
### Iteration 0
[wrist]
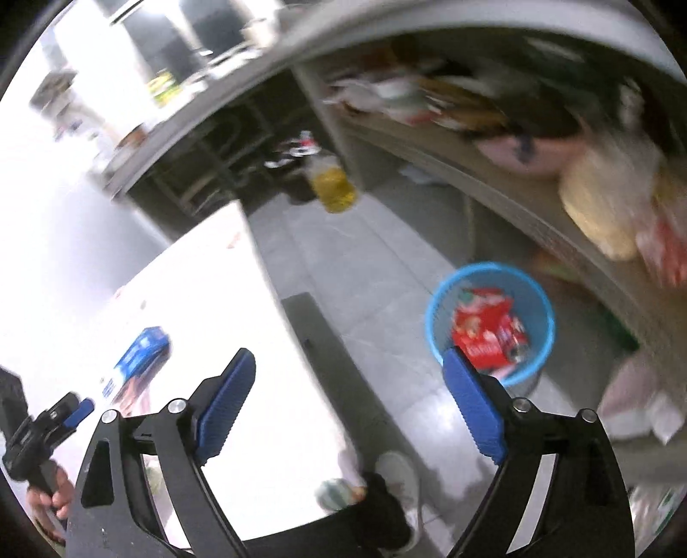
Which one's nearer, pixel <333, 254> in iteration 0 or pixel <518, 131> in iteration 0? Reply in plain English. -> That's pixel <518, 131> in iteration 0.

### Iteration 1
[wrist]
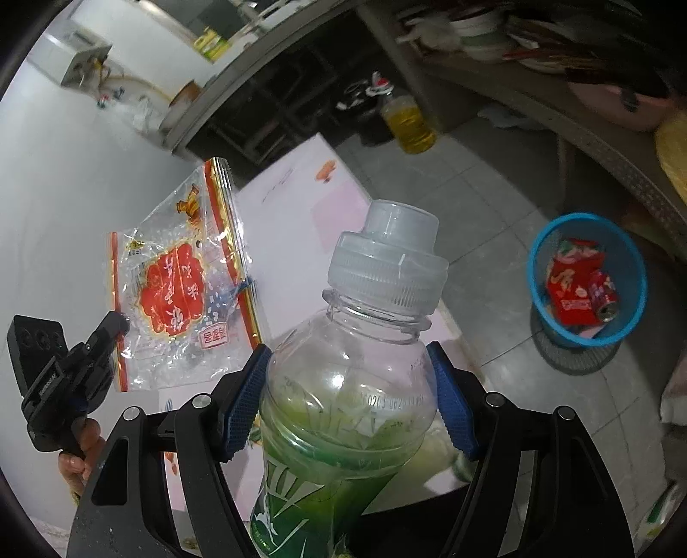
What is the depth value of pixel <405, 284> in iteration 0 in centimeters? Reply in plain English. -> The camera is 79 centimeters from pixel <405, 284> in iteration 0.
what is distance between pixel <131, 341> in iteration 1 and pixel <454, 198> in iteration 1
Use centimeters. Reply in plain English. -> They're about 88 centimeters apart.
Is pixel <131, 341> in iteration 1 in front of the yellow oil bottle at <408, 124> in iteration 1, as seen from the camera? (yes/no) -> Yes.
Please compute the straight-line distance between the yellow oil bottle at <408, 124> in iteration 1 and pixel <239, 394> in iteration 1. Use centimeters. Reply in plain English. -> The distance is about 107 centimeters.
